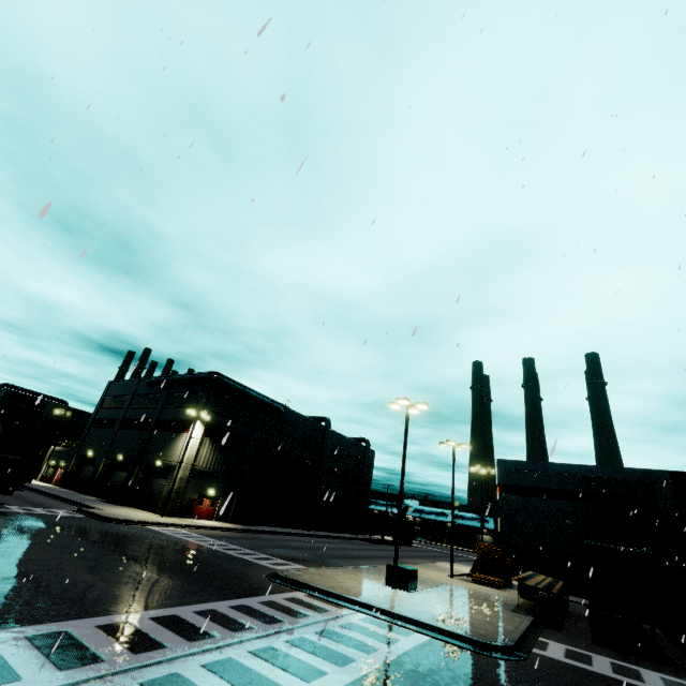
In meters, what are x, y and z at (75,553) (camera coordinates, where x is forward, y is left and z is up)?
(14.49, 11.30, -8.90)

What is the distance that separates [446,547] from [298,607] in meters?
79.9

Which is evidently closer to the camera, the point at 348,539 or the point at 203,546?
the point at 203,546

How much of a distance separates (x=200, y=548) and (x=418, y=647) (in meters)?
15.5

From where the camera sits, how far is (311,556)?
84.7 feet

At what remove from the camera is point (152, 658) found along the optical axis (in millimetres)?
7203

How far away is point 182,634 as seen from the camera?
863cm

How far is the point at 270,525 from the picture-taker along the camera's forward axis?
4353cm

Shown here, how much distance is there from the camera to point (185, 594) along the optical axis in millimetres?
11773

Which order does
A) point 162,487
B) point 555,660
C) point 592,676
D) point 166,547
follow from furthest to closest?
point 162,487 → point 166,547 → point 555,660 → point 592,676

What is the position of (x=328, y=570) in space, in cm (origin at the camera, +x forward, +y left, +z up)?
(1958, 83, -1300)

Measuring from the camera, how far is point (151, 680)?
6.43 meters

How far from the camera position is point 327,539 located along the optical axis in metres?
42.8

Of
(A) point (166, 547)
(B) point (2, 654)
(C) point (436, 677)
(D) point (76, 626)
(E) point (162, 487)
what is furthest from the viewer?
(E) point (162, 487)

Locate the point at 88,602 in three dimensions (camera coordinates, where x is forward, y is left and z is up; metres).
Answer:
(9.52, 7.06, -7.21)

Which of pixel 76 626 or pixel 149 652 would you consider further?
pixel 76 626

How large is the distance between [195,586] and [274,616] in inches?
147

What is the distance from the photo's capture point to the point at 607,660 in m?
12.9

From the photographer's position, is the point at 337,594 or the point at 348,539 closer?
the point at 337,594

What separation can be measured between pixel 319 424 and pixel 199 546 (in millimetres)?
33178

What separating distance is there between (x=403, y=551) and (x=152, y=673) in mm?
46206

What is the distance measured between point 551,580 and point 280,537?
24.3 m

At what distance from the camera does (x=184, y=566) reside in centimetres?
1570
